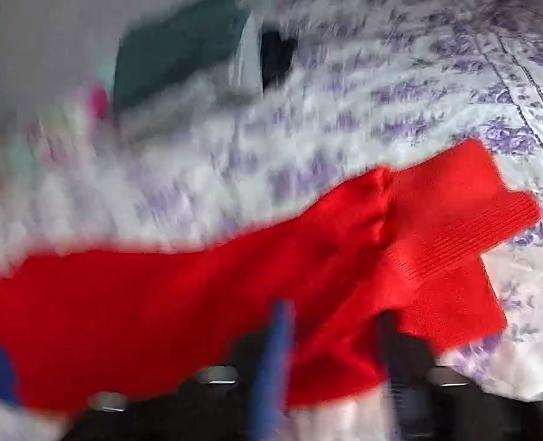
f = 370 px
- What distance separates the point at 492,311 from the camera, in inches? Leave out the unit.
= 5.5
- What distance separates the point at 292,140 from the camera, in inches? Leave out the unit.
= 13.8
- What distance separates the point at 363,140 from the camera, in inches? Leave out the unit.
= 11.9
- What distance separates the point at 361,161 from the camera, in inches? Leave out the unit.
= 11.0
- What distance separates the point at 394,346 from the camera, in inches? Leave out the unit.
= 3.5
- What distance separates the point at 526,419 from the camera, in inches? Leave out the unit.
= 2.2
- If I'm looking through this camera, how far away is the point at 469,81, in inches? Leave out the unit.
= 12.9
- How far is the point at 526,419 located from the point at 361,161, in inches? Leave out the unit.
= 9.5
